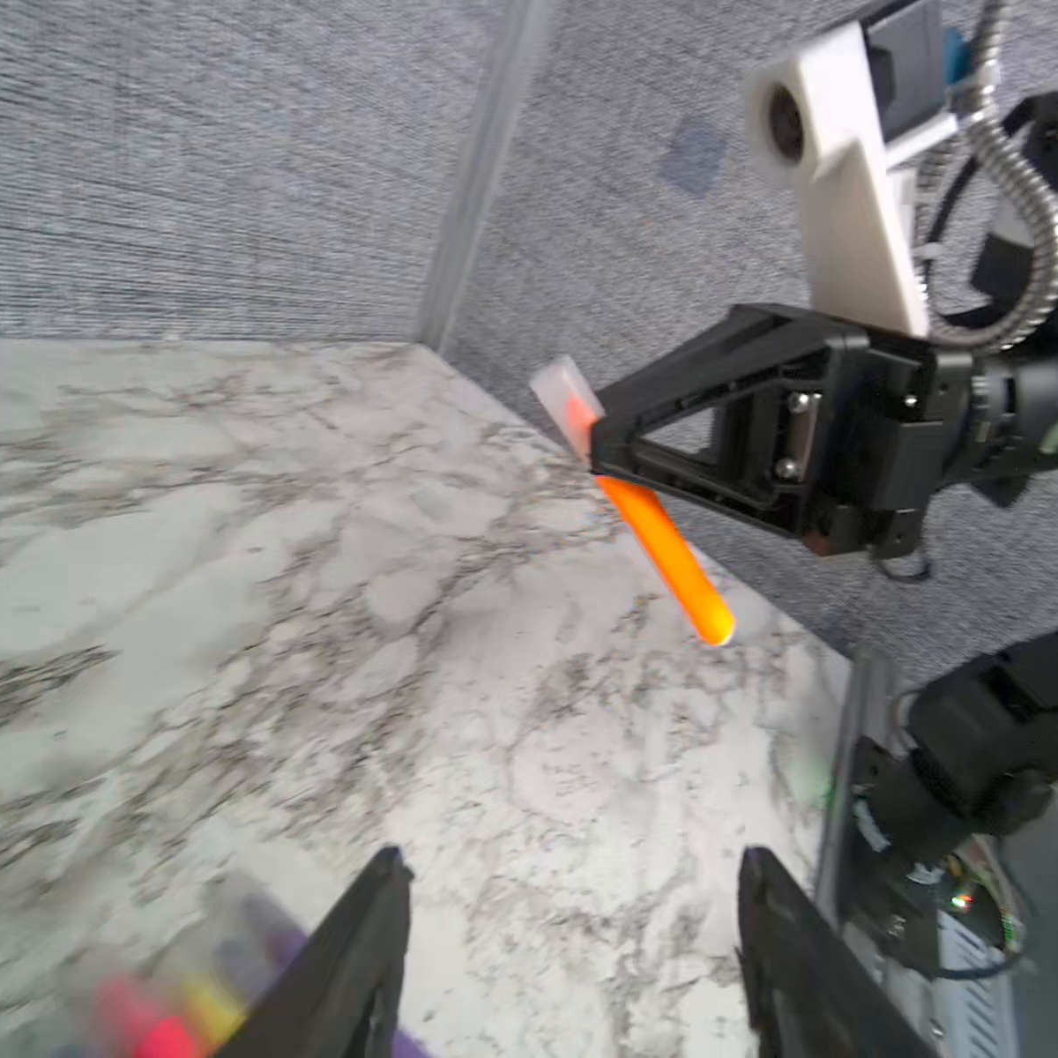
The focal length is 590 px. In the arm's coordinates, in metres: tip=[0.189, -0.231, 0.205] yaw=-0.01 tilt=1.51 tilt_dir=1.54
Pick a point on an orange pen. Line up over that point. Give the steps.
Orange pen: at (673, 558)
Going straight down, the gripper lands: below the image
Error right in the image ≈ 0.045 m
Error up in the image ≈ 0.125 m
Image right, in the arm's axes = (cos(yaw), sin(yaw)) = (cos(-0.01), sin(-0.01)) = (1.000, -0.010)
Image up, in the arm's axes = (-sin(yaw), cos(yaw)) = (0.010, 1.000)
Move = error right × image right + error up × image up = 0.045 × (1.000, -0.010) + 0.125 × (0.010, 1.000) = (0.046, 0.125) m
Target = tip + move = (0.189, -0.231) + (0.046, 0.125) = (0.235, -0.106) m
Distance to move = √(0.046² + 0.125²) = 0.133 m
Already lined up (within 0.02 m)? 0.133 ≥ 0.02, so no
